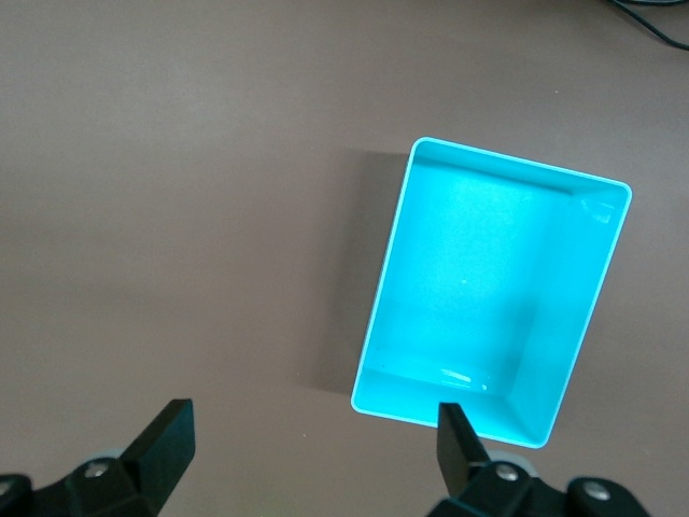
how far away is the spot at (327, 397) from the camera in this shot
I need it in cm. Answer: Approx. 59.8 cm.
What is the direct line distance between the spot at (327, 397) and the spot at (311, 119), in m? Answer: Approx. 0.384 m.
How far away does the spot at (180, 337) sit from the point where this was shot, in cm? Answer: Approx. 58.7 cm.
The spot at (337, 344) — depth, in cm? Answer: Approx. 58.3 cm.
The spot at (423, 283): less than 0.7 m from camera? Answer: Yes.
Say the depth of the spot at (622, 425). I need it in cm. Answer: Approx. 59.6 cm.
